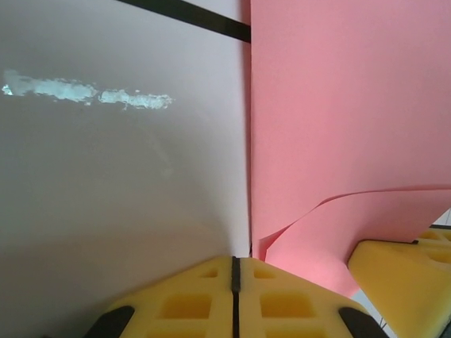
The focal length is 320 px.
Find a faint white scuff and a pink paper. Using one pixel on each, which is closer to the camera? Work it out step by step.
Faint white scuff: pixel (19, 85), depth: about 4.8 cm
Pink paper: pixel (343, 15), depth: about 9.3 cm
Depths: 4.8 < 9.3
Answer: faint white scuff
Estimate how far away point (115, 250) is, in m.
0.067
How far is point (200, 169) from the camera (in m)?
0.079
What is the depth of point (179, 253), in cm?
8.1
